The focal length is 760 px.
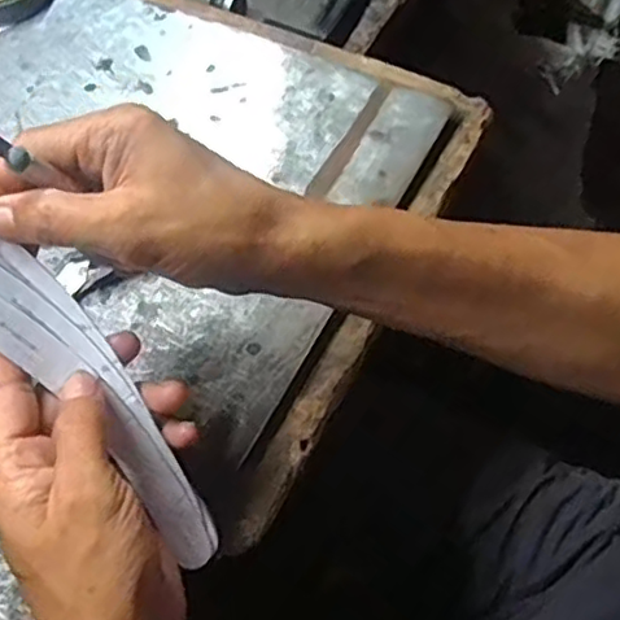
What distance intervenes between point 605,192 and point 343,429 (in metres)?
1.38

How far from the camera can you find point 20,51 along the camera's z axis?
0.53 metres

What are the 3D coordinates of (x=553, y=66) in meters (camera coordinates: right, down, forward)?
(0.278, -0.278, 0.867)

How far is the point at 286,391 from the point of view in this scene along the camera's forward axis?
0.40 meters

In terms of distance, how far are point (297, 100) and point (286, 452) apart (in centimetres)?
23.2

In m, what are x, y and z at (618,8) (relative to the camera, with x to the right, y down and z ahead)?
(0.382, -0.375, 0.939)

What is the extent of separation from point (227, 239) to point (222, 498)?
5.70 inches

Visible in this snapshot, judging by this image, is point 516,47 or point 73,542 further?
point 516,47

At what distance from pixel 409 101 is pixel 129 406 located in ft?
0.87

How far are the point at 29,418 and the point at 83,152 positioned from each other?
0.369 feet

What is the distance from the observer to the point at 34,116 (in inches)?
19.81

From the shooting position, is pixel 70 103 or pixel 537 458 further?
pixel 537 458

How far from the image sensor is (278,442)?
1.290ft

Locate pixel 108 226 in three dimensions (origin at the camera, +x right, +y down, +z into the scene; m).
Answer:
(-0.078, -0.032, 0.292)

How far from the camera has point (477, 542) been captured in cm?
53.4

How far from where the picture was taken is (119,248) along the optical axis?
295 millimetres

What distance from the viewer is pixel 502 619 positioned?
52.0 centimetres

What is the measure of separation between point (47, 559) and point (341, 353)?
7.45 inches

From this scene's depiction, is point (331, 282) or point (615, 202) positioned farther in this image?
point (615, 202)

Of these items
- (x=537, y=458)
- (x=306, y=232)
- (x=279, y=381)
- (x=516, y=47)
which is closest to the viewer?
(x=306, y=232)

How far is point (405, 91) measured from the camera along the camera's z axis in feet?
1.59

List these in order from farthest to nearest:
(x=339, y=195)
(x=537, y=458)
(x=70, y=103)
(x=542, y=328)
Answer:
(x=537, y=458) → (x=70, y=103) → (x=339, y=195) → (x=542, y=328)

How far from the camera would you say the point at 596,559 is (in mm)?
518
